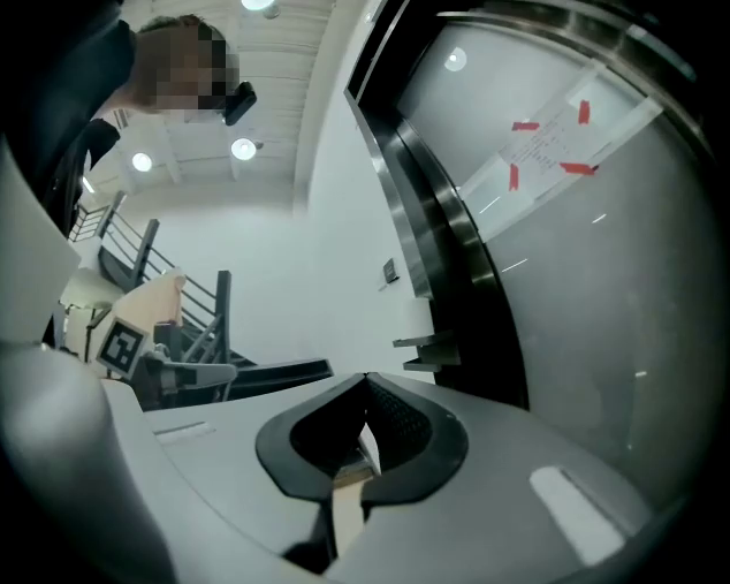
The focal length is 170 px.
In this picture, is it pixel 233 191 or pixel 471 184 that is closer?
pixel 471 184

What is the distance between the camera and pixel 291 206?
13.213 ft

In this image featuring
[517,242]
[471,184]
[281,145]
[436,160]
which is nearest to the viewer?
[517,242]

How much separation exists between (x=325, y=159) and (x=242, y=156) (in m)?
2.535

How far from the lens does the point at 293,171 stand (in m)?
4.141

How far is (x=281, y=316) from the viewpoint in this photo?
10.667ft

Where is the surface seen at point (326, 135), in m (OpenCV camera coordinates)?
(-0.596, -2.409, 2.088)

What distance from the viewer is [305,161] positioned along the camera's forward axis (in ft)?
11.489

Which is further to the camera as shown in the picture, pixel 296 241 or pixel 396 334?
pixel 296 241

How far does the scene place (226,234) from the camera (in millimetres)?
3288

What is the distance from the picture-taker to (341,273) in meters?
1.452

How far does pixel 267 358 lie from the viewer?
9.689 feet

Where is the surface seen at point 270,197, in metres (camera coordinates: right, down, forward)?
(-2.513, -2.485, 3.909)

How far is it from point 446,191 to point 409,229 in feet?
0.949

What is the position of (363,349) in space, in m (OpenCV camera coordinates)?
(-0.011, 0.370, 1.086)

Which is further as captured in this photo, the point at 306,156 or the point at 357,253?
the point at 306,156

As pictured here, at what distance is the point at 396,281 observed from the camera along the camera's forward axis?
0.718 metres

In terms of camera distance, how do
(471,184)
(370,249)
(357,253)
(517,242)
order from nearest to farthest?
(517,242) → (471,184) → (370,249) → (357,253)

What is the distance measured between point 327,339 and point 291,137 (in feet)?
15.404

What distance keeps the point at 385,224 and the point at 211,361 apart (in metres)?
2.123

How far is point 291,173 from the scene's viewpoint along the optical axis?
4220 mm

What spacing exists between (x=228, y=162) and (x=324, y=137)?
11.360 feet

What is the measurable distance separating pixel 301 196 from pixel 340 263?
12.725 ft
